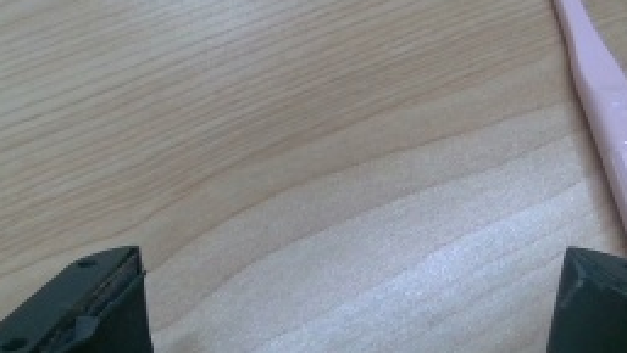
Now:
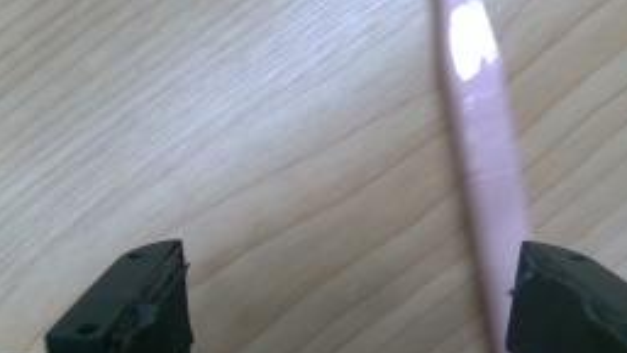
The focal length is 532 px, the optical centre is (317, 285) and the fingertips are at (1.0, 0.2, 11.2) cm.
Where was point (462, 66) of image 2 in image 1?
[594, 83]
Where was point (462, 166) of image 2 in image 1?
[602, 155]
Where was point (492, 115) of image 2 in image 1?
out of view
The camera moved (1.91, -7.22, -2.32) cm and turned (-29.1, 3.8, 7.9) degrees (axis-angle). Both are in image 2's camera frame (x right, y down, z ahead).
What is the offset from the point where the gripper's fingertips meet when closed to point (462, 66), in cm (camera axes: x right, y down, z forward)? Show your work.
Same point in image 1: (594, 83)
Lens distortion: small
Without the rotation = (594, 83) rotated by (29.1, -3.8, -7.9) degrees = (600, -387)
Parallax in y = -387 − 66 = -453 px
Pixels from centre = -387 − 285 = -672 px
Depth = (focal length × move down − pixels from centre × move ahead) ÷ parallax = (532 × (-7.22) − (-672) × (-2.32)) ÷ (-453) = (-3841.04 − 1559.04) ÷ (-453) = -5400.08 ÷ (-453) = 11.9 cm
Right of the camera = (x − centre x) × depth ÷ focal length = (462 − 317) × 11.9 ÷ 532 = 3.2 cm
Down from the camera = (y − centre y) × depth ÷ focal length = (66 − 285) × 11.9 ÷ 532 = -4.9 cm
Offset = (right, down, depth) − fingertips = (3.2, -4.9, 11.9) − (1.0, 0.2, 11.2) = (2.2, -5.1, 0.7) cm
Is that point where the fingertips would close? no
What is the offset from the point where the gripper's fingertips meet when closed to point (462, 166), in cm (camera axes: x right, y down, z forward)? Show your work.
Same point in image 1: (602, 155)
Lens distortion: small
Without the rotation = (602, 155) rotated by (29.1, -3.8, -7.9) degrees = (597, -249)
Parallax in y = -249 − 166 = -415 px
Pixels from centre = -249 − 285 = -534 px
Depth = (focal length × move down − pixels from centre × move ahead) ÷ parallax = (532 × (-7.22) − (-534) × (-2.32)) ÷ (-415) = (-3841.04 − 1238.88) ÷ (-415) = -5079.92 ÷ (-415) = 12.2 cm
Right of the camera = (x − centre x) × depth ÷ focal length = (462 − 317) × 12.2 ÷ 532 = 3.3 cm
Down from the camera = (y − centre y) × depth ÷ focal length = (166 − 285) × 12.2 ÷ 532 = -2.7 cm
Offset = (right, down, depth) − fingertips = (3.3, -2.7, 12.2) − (1.0, 0.2, 11.2) = (2.3, -2.9, 1.0) cm
Is that point where the fingertips would close? no
